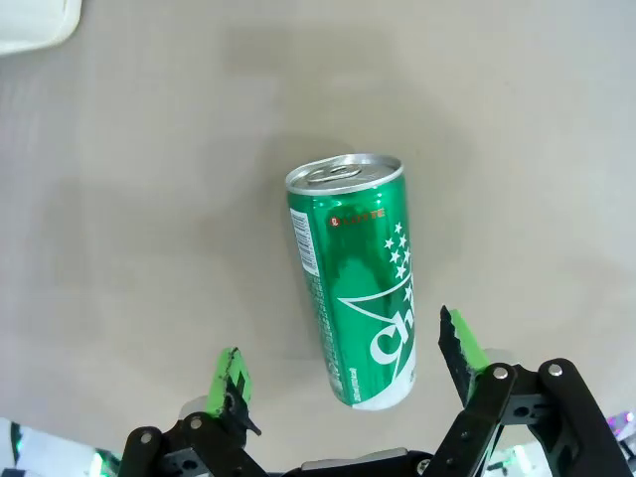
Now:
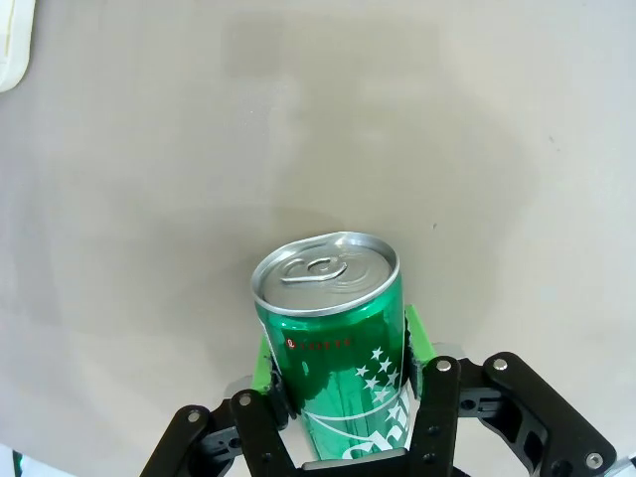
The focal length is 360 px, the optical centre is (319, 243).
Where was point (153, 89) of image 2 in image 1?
[193, 44]
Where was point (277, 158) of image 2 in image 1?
[292, 97]
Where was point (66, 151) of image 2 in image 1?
[110, 96]
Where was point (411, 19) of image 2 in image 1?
out of view
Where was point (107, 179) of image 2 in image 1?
[148, 118]
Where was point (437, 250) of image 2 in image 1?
[420, 173]
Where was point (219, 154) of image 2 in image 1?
[245, 94]
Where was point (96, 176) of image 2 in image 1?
[138, 116]
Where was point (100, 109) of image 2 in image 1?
[145, 60]
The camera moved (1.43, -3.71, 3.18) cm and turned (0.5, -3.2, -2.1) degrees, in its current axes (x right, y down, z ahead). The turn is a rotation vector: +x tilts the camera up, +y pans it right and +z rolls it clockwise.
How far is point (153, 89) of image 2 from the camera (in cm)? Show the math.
In image 1: (193, 44)
Lens distortion: too large to triangulate
Depth ~ 11.7 cm
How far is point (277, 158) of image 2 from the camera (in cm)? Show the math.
In image 1: (292, 97)
Lens distortion: too large to triangulate
Depth ~ 13.1 cm
